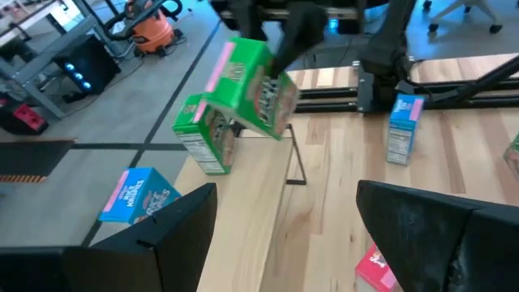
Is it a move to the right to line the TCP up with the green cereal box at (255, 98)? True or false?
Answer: False
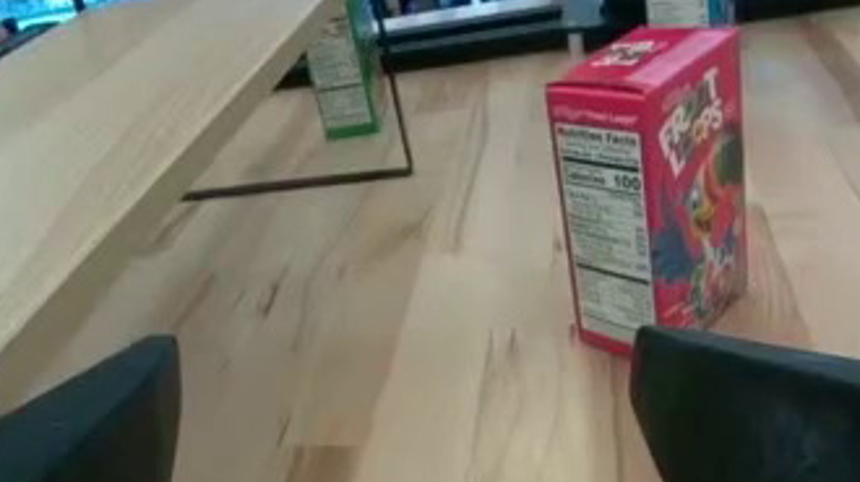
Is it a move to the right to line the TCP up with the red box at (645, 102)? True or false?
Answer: True
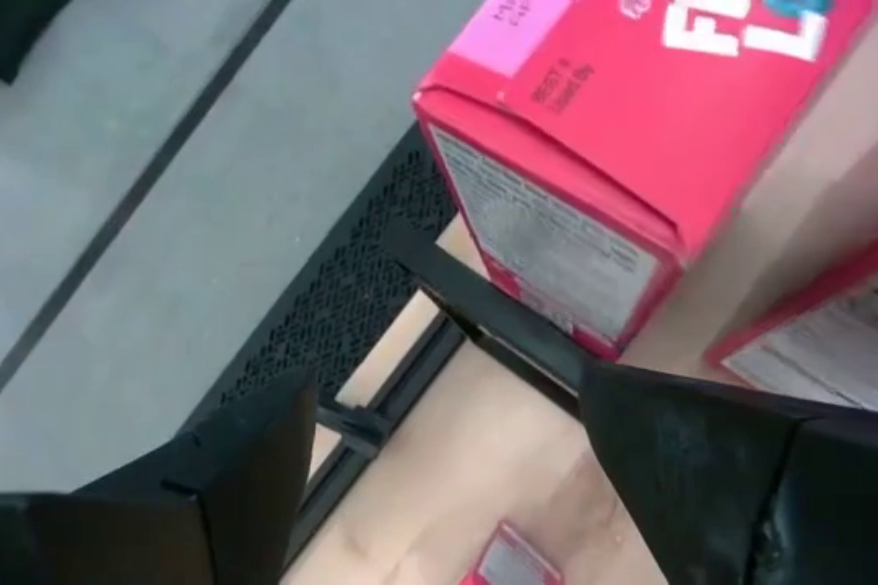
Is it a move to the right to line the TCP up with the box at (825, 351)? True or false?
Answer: True
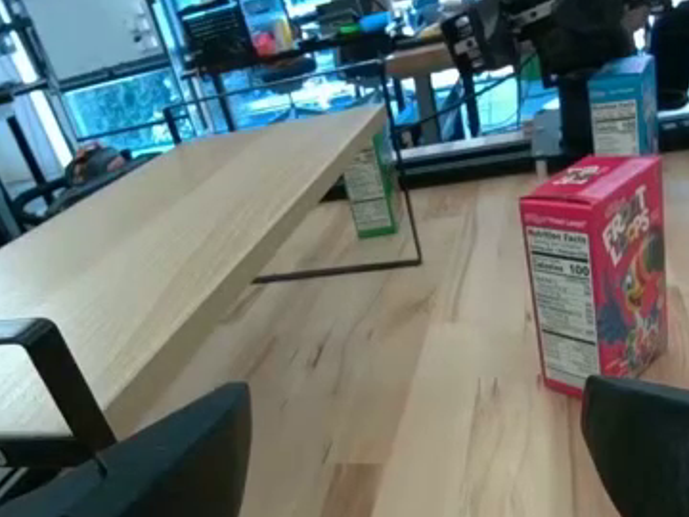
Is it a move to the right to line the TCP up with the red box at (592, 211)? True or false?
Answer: True
